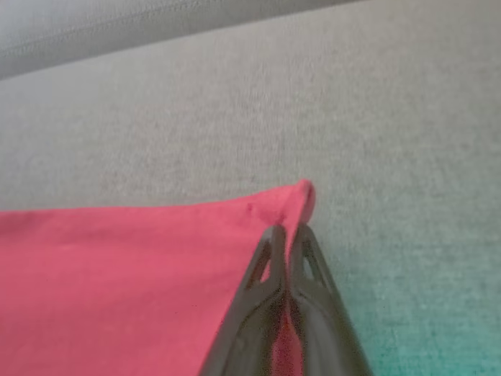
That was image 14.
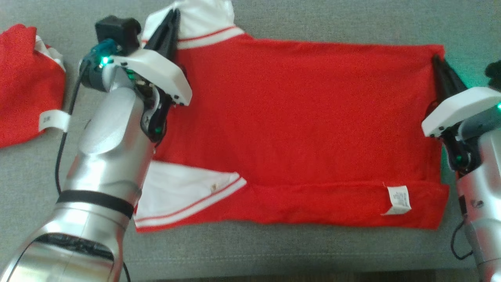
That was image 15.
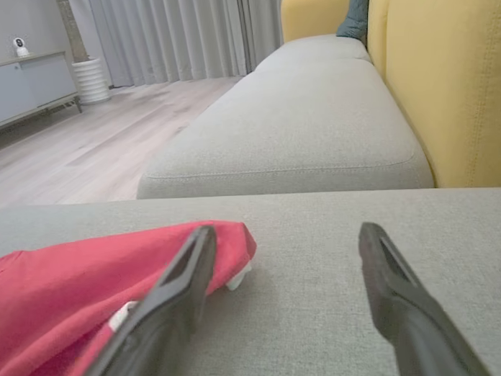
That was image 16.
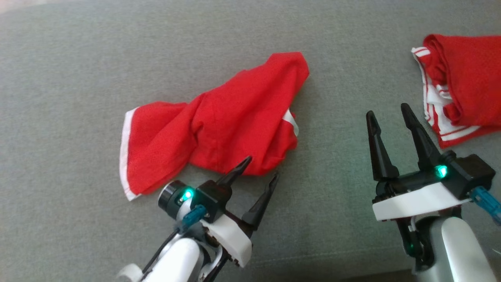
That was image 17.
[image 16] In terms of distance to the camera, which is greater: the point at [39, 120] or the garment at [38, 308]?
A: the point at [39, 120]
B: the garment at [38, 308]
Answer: A: the point at [39, 120]
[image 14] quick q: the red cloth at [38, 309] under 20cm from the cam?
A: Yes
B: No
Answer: A: Yes
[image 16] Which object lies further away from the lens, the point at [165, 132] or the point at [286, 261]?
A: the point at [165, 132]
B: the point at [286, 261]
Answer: A: the point at [165, 132]
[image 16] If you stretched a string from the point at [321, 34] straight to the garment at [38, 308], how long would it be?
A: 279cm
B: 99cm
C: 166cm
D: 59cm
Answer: A: 279cm
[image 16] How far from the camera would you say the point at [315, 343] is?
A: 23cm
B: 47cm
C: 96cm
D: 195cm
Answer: A: 23cm
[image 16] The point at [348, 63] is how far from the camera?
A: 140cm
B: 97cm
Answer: A: 140cm
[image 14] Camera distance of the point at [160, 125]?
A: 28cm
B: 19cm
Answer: B: 19cm
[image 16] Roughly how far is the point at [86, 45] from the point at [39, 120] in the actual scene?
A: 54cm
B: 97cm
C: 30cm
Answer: B: 97cm
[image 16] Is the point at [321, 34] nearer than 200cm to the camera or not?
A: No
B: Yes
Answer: A: No
